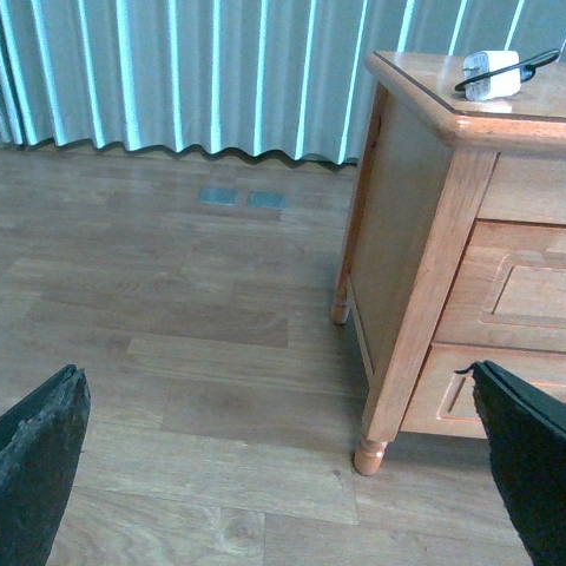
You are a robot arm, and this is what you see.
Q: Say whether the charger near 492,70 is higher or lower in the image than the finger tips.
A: higher
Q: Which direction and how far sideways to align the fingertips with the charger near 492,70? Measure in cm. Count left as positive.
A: -21.4
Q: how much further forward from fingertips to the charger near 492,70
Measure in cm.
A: 35.6
